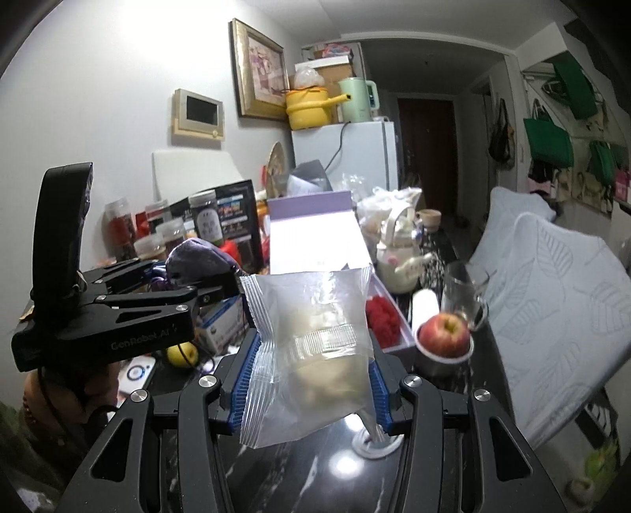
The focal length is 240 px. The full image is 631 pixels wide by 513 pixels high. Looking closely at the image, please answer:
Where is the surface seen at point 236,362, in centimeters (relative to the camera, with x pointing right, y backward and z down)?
(-3.0, -9.0, 3.8)

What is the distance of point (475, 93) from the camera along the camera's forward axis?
76.86 inches

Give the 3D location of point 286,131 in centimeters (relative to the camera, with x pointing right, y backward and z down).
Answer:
(-13.5, -119.7, -76.8)

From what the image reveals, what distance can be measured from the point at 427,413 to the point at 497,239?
95.8 centimetres

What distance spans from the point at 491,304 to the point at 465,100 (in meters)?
3.528

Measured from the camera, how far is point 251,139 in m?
0.912

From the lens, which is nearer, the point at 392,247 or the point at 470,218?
the point at 392,247

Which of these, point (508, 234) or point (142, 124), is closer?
point (142, 124)

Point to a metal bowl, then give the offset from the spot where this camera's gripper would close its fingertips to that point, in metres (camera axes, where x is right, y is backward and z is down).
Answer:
(443, 366), offset (0.181, -0.149, 0.095)

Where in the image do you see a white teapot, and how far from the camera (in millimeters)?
[398,261], 470 millimeters

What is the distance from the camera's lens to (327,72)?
1019 mm

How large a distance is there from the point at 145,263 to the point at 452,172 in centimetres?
403.6

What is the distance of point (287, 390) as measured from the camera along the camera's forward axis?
9.7cm

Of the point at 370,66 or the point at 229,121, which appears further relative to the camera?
the point at 370,66

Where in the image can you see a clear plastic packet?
(311, 316)

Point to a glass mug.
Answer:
[461, 292]

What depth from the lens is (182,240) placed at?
0.412 meters

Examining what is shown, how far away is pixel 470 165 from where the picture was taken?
2.670m

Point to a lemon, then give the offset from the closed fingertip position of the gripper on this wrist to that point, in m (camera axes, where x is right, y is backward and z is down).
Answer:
[182, 353], offset (-0.215, -0.221, 0.105)

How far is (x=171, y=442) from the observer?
23.9 centimetres

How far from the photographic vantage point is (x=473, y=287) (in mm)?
328

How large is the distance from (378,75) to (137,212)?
3116 millimetres
